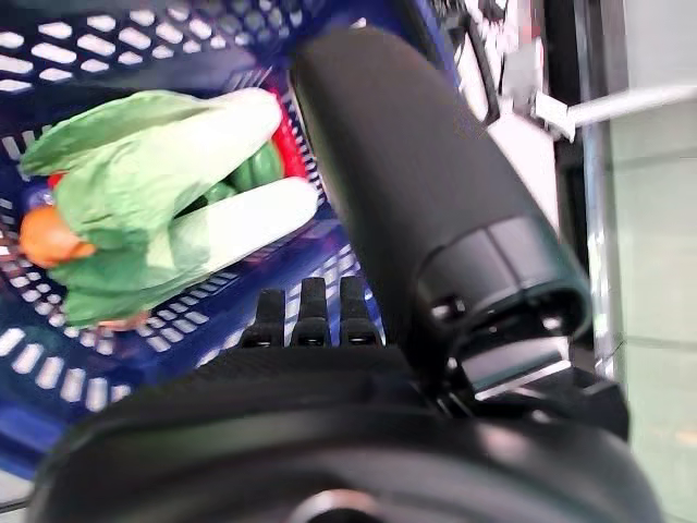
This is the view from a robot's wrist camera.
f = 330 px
Operator: So how far away from us is the surface at (248, 235) in this picture? Roughly is fine. Write numbers in words.
Robot: thirty-seven centimetres
Operator: Estimate the distance from the camera to the surface at (167, 253). Roughly is fine. Write numbers in words.
Robot: thirty-three centimetres
Operator: please estimate depth for the surface at (163, 256)
Roughly is fine. Write numbers in words.
Robot: thirty-three centimetres
Operator: Can you tell how far the surface at (246, 236) is from the camera? Roughly is fine. Write numbers in words.
Robot: thirty-seven centimetres
